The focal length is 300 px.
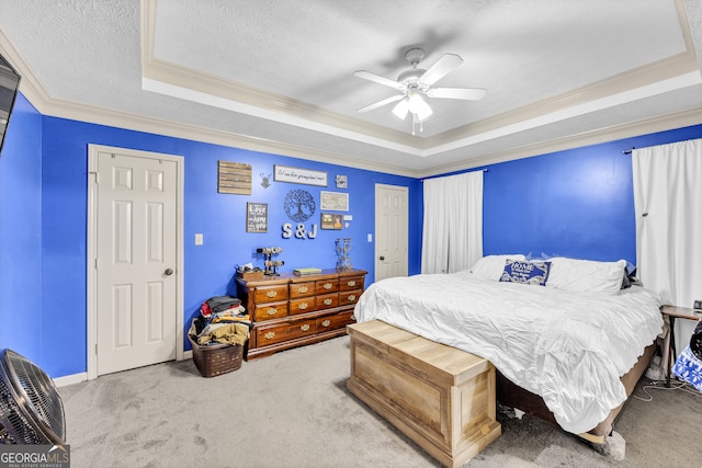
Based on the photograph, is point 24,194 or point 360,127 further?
point 360,127

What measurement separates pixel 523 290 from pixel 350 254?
93.0 inches

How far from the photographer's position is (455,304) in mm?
2273

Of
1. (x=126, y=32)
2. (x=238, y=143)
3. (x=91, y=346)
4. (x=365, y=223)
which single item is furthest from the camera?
(x=365, y=223)

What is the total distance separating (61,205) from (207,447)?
2.35 meters

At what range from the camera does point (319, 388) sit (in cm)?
251

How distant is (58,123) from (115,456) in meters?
2.64

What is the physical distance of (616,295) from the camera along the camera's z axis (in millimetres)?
2590

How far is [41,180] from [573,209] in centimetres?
524

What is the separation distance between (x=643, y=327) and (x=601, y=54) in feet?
6.67

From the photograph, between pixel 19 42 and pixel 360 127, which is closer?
pixel 19 42

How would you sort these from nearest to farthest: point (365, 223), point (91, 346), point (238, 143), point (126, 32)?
point (126, 32) < point (91, 346) < point (238, 143) < point (365, 223)

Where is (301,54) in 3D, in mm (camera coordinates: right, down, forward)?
(-370, -1333, 2197)

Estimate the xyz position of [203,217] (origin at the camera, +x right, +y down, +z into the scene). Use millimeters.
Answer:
(-1603, -179, 3221)

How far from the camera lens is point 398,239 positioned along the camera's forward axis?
16.7 ft

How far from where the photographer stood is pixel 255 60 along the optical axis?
7.48 ft

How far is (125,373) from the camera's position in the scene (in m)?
2.75

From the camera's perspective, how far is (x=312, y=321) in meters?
3.50

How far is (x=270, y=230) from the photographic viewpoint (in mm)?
3693

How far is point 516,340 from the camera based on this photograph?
6.06 ft

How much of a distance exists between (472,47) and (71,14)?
2.37 m

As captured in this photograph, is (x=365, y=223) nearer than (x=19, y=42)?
No

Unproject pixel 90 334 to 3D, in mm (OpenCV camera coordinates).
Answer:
(-2329, 902, 2650)
